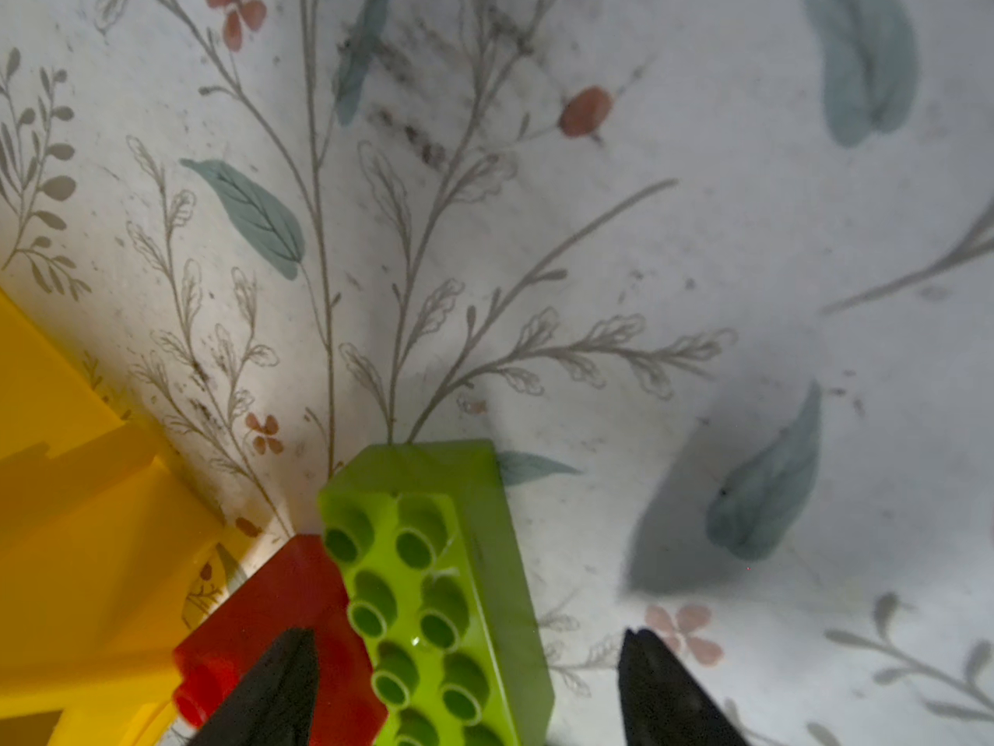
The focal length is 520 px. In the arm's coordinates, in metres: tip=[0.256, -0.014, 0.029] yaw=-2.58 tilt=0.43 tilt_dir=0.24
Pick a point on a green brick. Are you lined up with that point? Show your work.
Green brick: at (436, 591)
Where the gripper would land: (483, 648)
Error right in the picture ≈ -0.009 m
Error up in the picture ≈ 0.010 m
Picture right, in the arm's axes = (cos(yaw), sin(yaw)) = (cos(-2.58), sin(-2.58)) = (-0.846, -0.533)
Picture up, in the arm's axes = (-sin(yaw), cos(yaw)) = (0.533, -0.846)
Move = error right × picture right + error up × picture up = -0.009 × (-0.846, -0.533) + 0.010 × (0.533, -0.846) = (0.013, -0.004) m
Target = tip + move = (0.256, -0.014) + (0.013, -0.004) = (0.269, -0.018) m
Distance to move = √(0.013² + (-0.004)²) = 0.014 m
Lined up (within 0.02 m)? 0.014 < 0.02, so yes
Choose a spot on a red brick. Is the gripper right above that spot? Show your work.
Red brick: at (274, 614)
Where the gripper would land: (483, 648)
Error right in the picture ≈ -0.047 m
Error up in the picture ≈ -0.007 m (as if seen from straight overhead; perspective puts the point's pixel above the landing spot)
Picture right, in the arm's axes = (cos(yaw), sin(yaw)) = (cos(-2.58), sin(-2.58)) = (-0.846, -0.533)
Picture up, in the arm's axes = (-sin(yaw), cos(yaw)) = (0.533, -0.846)
Move = error right × picture right + error up × picture up = -0.047 × (-0.846, -0.533) + (-0.007) × (0.533, -0.846) = (0.036, 0.031) m
Target = tip + move = (0.256, -0.014) + (0.036, 0.031) = (0.292, 0.017) m
Distance to move = √(0.036² + 0.031²) = 0.048 m
Lined up (within 0.02 m)? 0.048 ≥ 0.02, so no
